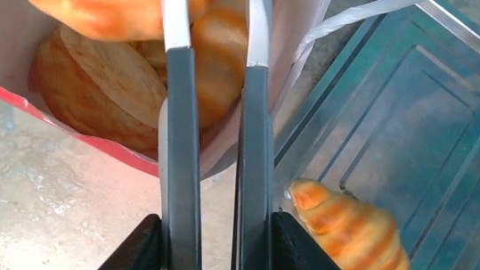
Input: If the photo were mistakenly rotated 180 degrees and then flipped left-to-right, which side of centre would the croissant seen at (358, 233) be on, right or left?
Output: right
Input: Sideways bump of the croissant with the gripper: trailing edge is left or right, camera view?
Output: left
